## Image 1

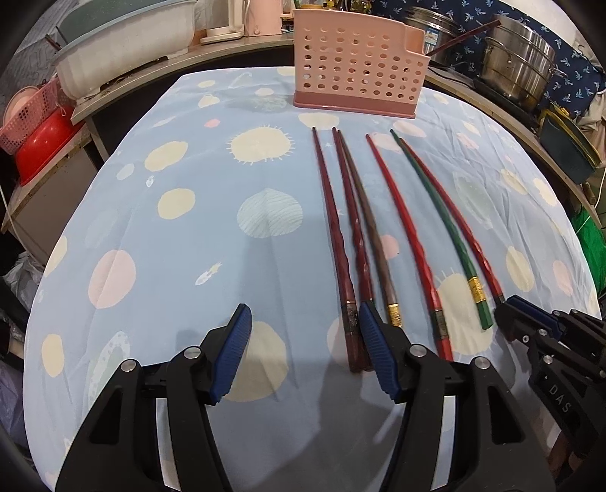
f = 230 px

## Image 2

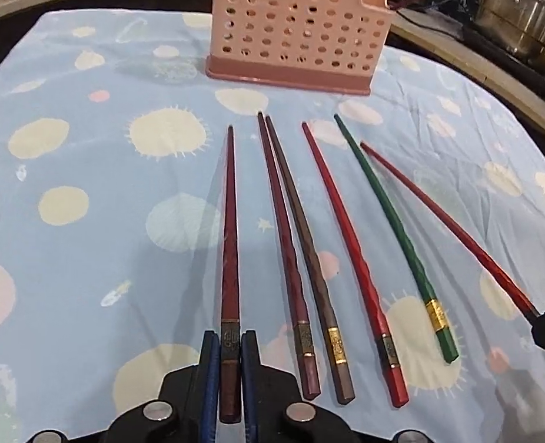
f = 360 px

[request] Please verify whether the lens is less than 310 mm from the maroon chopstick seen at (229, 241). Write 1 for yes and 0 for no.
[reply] 1
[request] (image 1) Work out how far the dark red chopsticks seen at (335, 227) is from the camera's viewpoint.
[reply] About 162 mm.
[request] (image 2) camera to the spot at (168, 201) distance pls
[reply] About 223 mm.
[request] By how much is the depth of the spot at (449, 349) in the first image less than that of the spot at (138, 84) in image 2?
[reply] 206 mm.
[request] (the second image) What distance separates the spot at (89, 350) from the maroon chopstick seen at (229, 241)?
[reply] About 97 mm.
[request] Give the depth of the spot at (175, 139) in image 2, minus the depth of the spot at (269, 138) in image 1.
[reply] 41 mm.
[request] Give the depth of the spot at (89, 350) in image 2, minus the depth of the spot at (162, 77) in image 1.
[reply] -195 mm.
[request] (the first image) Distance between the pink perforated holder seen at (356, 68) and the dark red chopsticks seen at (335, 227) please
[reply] About 228 mm.
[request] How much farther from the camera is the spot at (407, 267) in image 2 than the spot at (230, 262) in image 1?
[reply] 86 mm.
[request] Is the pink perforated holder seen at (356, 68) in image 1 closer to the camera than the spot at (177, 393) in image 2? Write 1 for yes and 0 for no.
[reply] 0
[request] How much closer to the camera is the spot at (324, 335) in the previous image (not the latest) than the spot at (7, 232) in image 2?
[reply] 57 mm.
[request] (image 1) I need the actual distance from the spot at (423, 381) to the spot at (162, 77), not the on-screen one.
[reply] About 614 mm.
